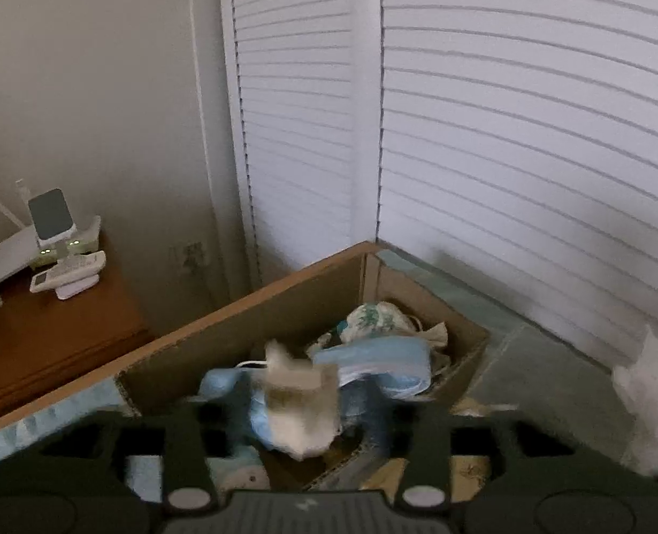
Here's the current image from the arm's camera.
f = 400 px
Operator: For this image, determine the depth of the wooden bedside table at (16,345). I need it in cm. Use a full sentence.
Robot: In camera coordinates, the wooden bedside table at (16,345) has a depth of 41.3cm.
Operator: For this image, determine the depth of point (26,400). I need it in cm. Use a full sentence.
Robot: In camera coordinates, point (26,400) has a depth of 36.6cm.
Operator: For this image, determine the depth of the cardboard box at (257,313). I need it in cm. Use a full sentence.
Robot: In camera coordinates, the cardboard box at (257,313) has a depth of 28.9cm.
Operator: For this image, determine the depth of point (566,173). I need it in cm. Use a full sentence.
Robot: In camera coordinates, point (566,173) has a depth of 30.3cm.
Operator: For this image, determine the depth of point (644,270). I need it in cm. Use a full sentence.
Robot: In camera coordinates, point (644,270) has a depth of 26.7cm.
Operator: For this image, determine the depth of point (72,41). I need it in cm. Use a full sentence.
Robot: In camera coordinates, point (72,41) has a depth of 55.1cm.
